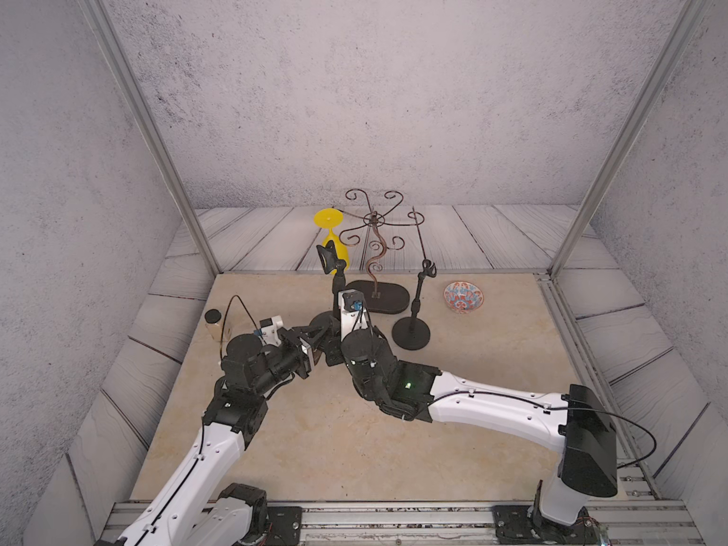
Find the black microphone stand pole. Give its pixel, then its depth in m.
(427, 266), 0.924 m
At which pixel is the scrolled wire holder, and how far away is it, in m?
(375, 221), 0.920 m
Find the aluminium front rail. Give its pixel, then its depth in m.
(327, 526), 0.757 m
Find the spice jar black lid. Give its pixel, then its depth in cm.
(213, 315), 100.1 cm
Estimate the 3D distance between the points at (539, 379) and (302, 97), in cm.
97.0
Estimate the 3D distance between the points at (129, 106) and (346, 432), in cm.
92.7
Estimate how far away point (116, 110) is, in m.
0.793
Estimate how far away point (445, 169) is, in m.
0.993
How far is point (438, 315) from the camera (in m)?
1.137
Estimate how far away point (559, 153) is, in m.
0.960
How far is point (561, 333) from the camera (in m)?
1.091
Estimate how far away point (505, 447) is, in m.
0.857
